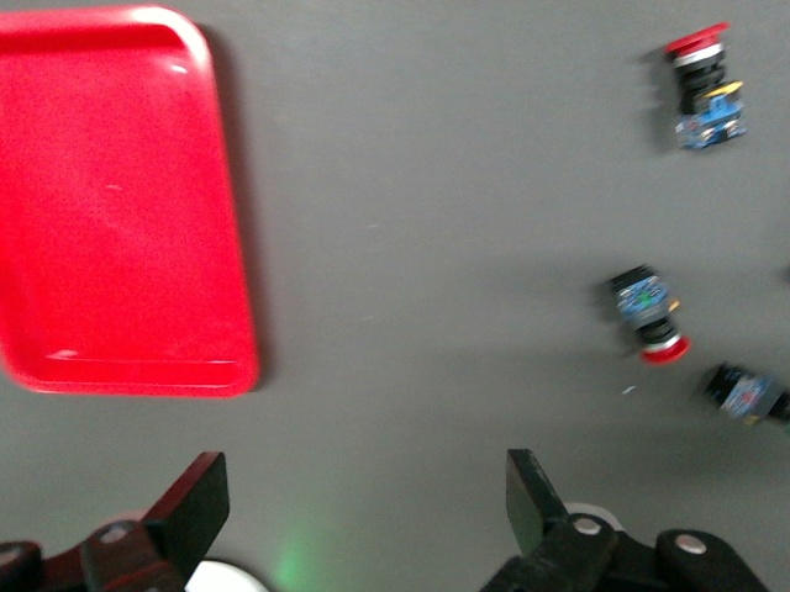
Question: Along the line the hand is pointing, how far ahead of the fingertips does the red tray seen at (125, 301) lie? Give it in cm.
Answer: 30.6 centimeters

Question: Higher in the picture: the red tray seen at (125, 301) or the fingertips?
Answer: the red tray seen at (125, 301)

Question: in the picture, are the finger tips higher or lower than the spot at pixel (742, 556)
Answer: higher

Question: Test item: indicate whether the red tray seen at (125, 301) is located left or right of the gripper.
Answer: left

